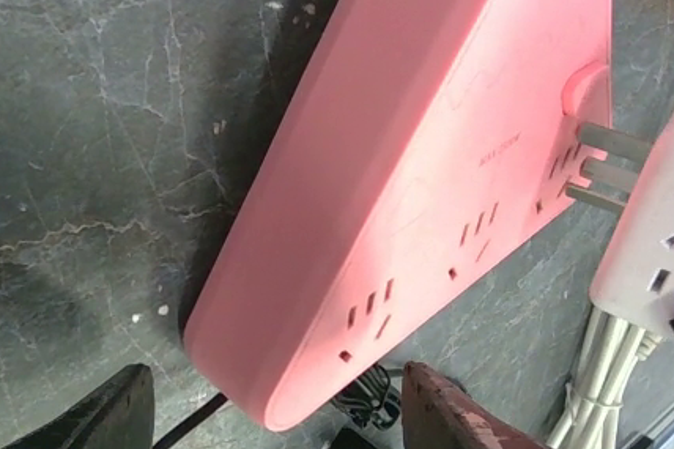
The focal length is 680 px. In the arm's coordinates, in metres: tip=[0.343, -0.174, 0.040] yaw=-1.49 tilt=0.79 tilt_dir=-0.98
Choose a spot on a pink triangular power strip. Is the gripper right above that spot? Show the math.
Pink triangular power strip: at (427, 153)
Where the gripper would land: (271, 371)
Gap right in the image: about 0.032 m
Gap up in the image: about 0.046 m
Image right, in the arm's axes = (cos(yaw), sin(yaw)) = (cos(-1.49), sin(-1.49)) = (0.081, -0.997)
Image up, in the arm's axes = (-sin(yaw), cos(yaw)) = (0.997, 0.081)
Move = gap right * image right + gap up * image up = 0.032 * (0.081, -0.997) + 0.046 * (0.997, 0.081) = (0.048, -0.028) m
Target = tip + move = (0.343, -0.174) + (0.048, -0.028) = (0.391, -0.202) m
Distance to move = sqrt(0.048^2 + (-0.028)^2) = 0.056 m
Lined up (within 0.02 m)? 0.056 >= 0.02, so no
